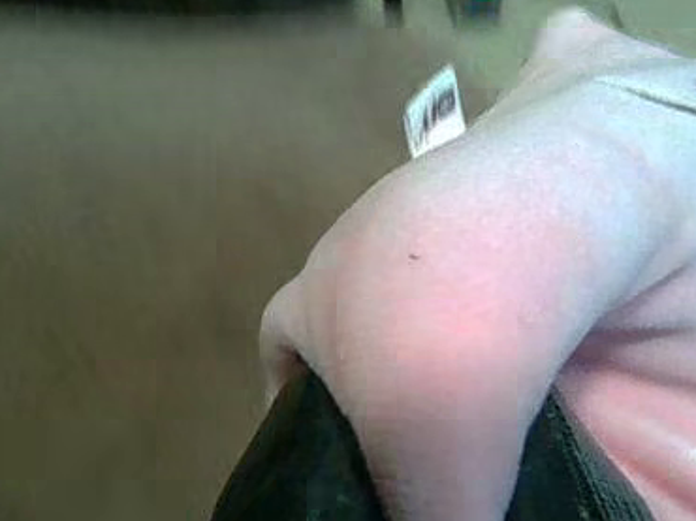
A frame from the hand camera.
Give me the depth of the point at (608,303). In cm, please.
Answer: 8.2
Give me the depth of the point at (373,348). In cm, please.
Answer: 6.6
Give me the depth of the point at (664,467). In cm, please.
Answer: 9.8
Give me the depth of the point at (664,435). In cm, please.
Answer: 10.0
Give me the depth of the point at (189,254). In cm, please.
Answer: 26.5
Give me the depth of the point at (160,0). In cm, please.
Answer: 40.0
